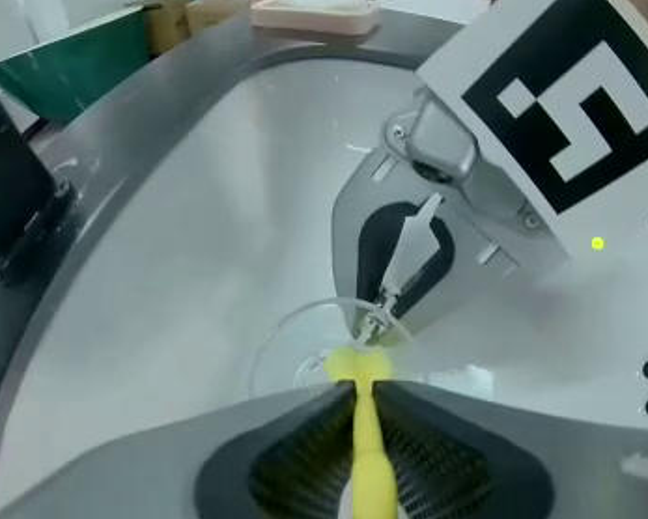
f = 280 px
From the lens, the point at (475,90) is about 0.072 meters away.
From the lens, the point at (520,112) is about 0.067 meters away.
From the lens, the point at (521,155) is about 0.073 meters away.
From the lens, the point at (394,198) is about 0.135 meters away.
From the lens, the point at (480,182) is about 0.101 meters away.
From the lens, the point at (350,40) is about 0.209 meters away.
